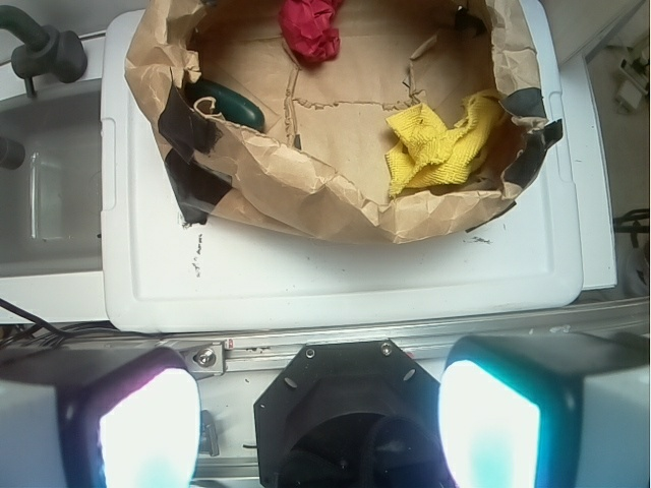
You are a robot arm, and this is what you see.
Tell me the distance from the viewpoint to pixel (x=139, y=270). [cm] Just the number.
28.8
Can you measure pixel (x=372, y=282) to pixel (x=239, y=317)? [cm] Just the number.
11.6
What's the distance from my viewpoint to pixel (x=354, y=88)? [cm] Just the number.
29.0
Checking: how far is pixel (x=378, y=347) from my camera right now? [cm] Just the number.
26.7
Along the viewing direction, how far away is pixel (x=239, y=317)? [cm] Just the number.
28.2
